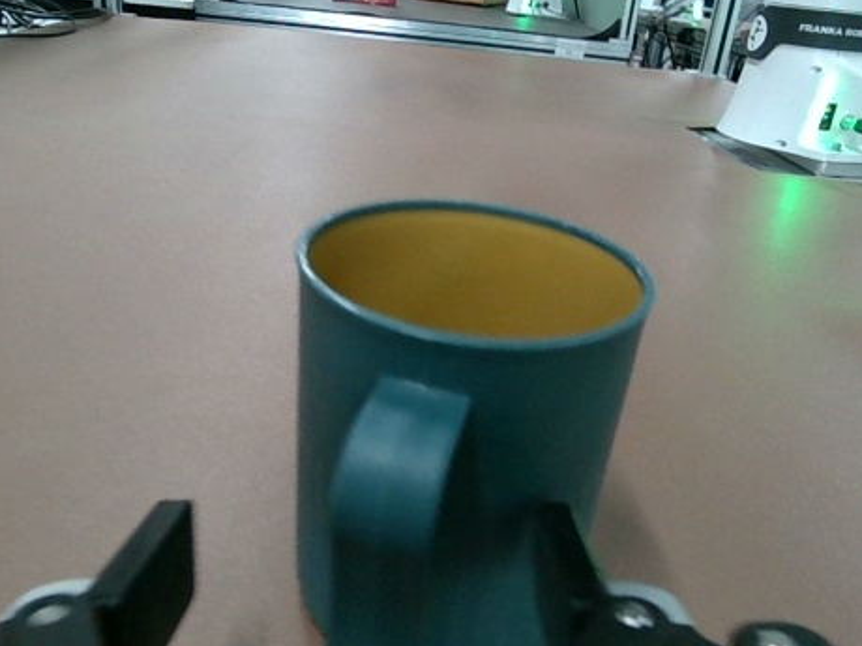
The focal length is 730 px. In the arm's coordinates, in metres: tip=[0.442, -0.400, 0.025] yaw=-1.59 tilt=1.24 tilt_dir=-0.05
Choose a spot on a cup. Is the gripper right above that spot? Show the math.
Cup: at (471, 412)
Where the gripper would land: (356, 641)
Gap right in the image: about 0.017 m
Gap up in the image: about -0.017 m (measured parallel to the ground, though from here the point appears above the landing spot)
Image right, in the arm's axes = (cos(yaw), sin(yaw)) = (cos(-1.59), sin(-1.59)) = (-0.019, -1.000)
Image up, in the arm's axes = (-sin(yaw), cos(yaw)) = (1.000, -0.019)
Move = gap right * image right + gap up * image up = 0.017 * (-0.019, -1.000) + (-0.017) * (1.000, -0.019) = (-0.017, -0.017) m
Target = tip + move = (0.442, -0.400) + (-0.017, -0.017) = (0.425, -0.417) m
Length of the move = sqrt((-0.017)^2 + (-0.017)^2) = 0.024 m
Lined up (within 0.02 m)? 0.024 >= 0.02, so no
